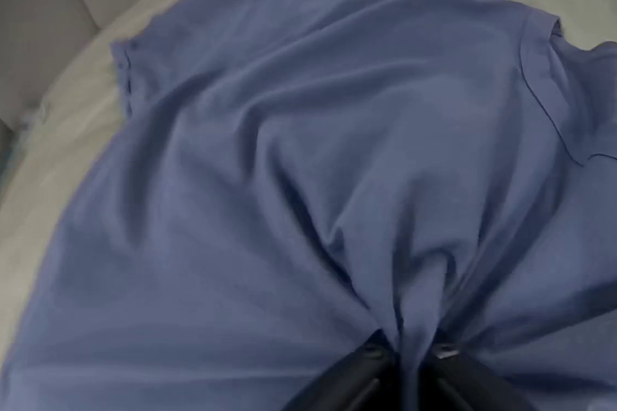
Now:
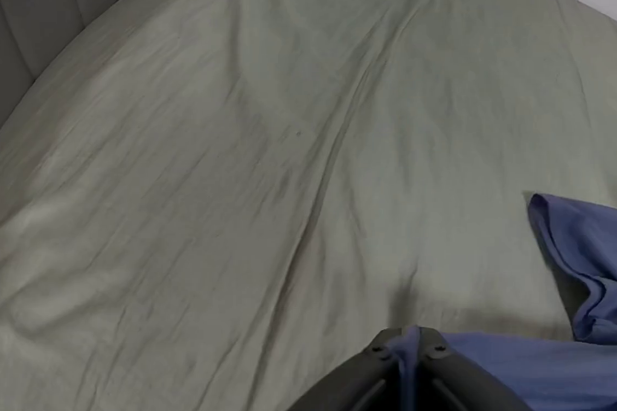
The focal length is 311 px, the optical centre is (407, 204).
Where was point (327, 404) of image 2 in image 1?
on the gripper
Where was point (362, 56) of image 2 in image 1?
[616, 10]
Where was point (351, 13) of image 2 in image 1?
out of view
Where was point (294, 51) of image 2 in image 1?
out of view
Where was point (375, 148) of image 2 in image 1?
out of view
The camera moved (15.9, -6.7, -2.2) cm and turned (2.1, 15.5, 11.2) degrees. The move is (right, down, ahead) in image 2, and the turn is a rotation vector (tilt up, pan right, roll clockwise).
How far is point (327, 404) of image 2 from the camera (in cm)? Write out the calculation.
Match in image 1: it moves with the camera, so can't triangulate
Depth by eye ≈ 6.4 cm
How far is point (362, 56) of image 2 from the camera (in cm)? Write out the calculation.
Match in image 1: (616, 10)
Lens distortion: too large to triangulate
Depth by eye ≈ 31.9 cm
